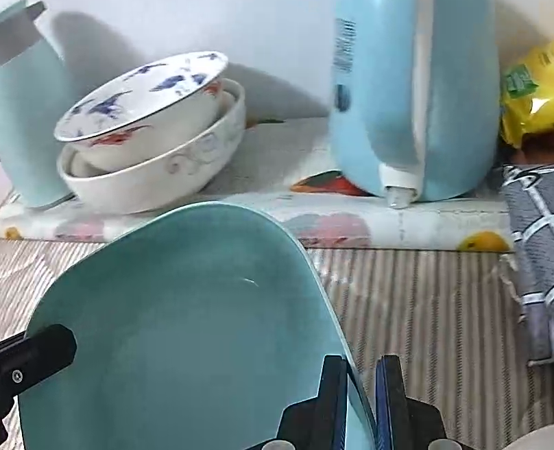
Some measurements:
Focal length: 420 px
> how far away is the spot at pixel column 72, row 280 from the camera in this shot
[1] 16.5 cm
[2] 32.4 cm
1
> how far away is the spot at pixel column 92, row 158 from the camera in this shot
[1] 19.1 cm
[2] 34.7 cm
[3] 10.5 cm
2
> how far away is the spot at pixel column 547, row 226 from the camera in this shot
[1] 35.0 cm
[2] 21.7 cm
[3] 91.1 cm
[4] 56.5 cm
2
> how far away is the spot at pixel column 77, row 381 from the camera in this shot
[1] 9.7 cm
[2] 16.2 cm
2
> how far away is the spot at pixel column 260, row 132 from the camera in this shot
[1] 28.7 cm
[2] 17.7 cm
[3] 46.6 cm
3
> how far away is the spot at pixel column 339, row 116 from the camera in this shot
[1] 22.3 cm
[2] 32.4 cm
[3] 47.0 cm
2
